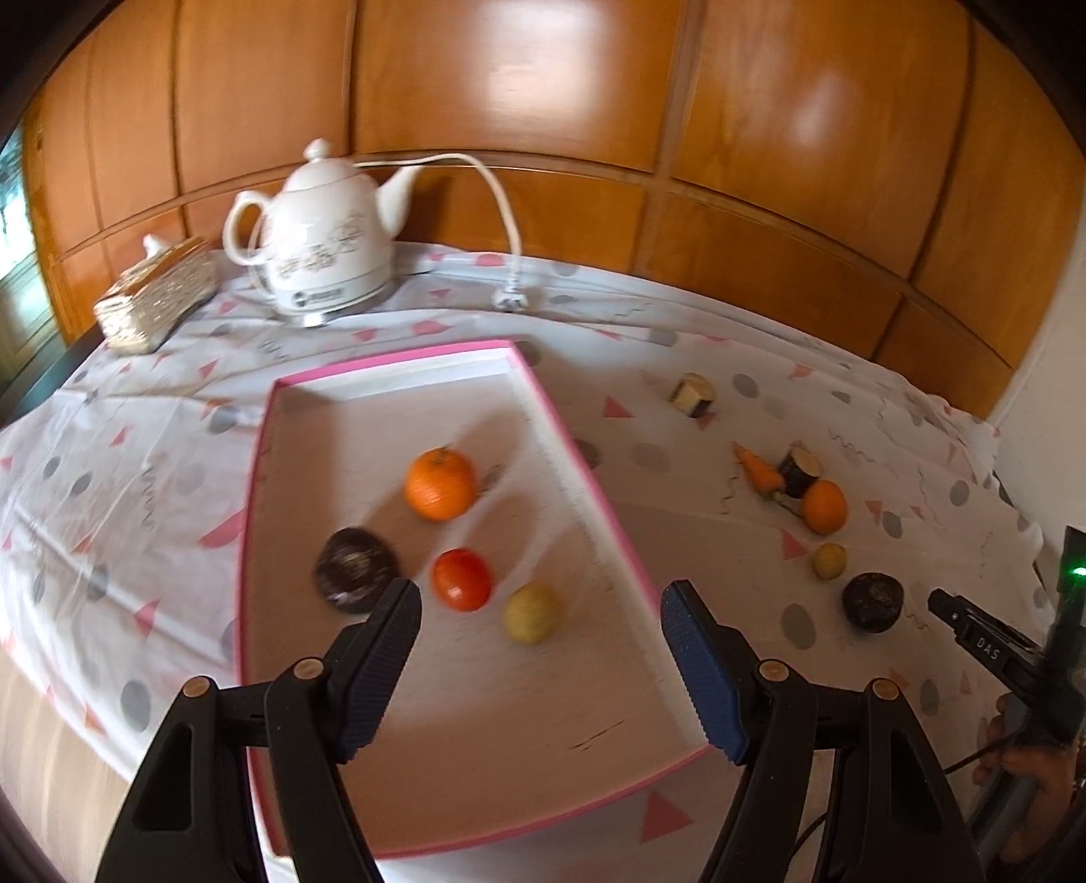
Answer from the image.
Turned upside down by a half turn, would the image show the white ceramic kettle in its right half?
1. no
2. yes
2. yes
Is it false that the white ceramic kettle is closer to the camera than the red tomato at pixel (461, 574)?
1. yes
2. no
1. yes
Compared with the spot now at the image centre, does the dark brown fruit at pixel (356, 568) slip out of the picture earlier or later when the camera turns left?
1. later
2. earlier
1. later
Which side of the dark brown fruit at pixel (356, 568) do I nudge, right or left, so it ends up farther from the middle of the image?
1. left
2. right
2. right
